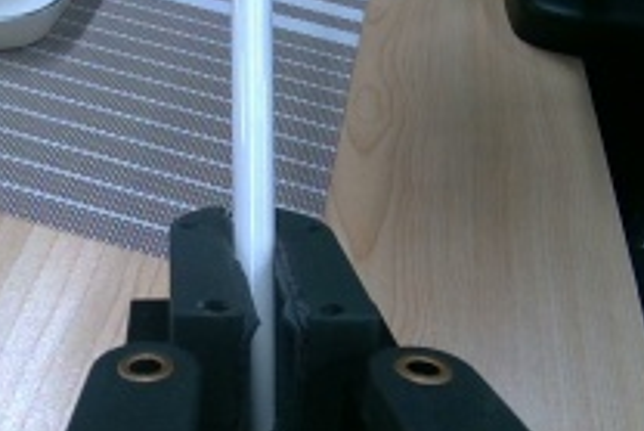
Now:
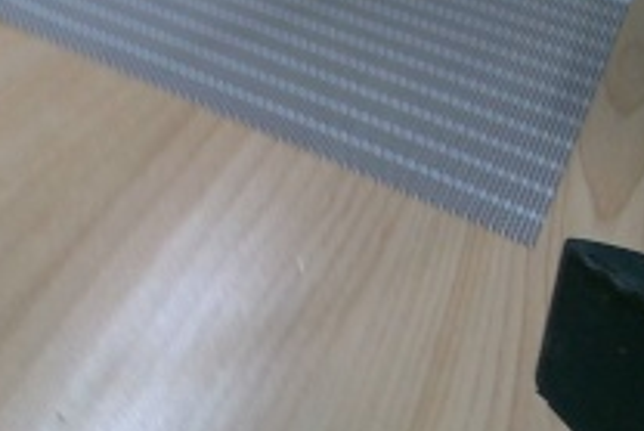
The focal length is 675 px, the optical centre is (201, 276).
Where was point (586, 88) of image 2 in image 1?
[332, 134]
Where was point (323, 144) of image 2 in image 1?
[104, 228]
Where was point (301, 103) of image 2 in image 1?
[78, 188]
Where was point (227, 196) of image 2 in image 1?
[17, 300]
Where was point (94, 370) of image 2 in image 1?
out of view
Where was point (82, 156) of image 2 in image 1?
out of view
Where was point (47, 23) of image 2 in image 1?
out of view
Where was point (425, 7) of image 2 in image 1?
[182, 72]
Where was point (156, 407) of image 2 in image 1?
out of view
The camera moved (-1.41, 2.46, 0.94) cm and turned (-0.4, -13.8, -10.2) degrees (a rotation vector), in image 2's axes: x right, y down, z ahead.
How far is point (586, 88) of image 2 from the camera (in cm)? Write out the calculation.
In image 1: (332, 134)
Lens distortion: small
Corrected for the turn = (332, 134) rotated by (0.4, 13.8, 10.2) degrees = (539, 160)
Parallax in y = 160 − 88 = 72 px
Pixels from centre = 160 − 276 = -116 px
Depth = (focal length × move down − pixels from centre × move ahead) / parallax = (675 × 2.46 − (-116) × 0.94) / 72 = (1660.5 − (-109.04)) / 72 = 1769.54 / 72 = 24.6 cm
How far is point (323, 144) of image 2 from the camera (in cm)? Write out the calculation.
In image 1: (104, 228)
Lens distortion: small
Corrected for the turn = (104, 228) rotated by (0.4, 13.8, 10.2) degrees = (277, 222)
Parallax in y = 222 − 144 = 78 px
Pixels from centre = 222 − 276 = -54 px
Depth = (focal length × move down − pixels from centre × move ahead) / parallax = (675 × 2.46 − (-54) × 0.94) / 78 = (1660.5 − (-50.76)) / 78 = 1711.26 / 78 = 21.9 cm
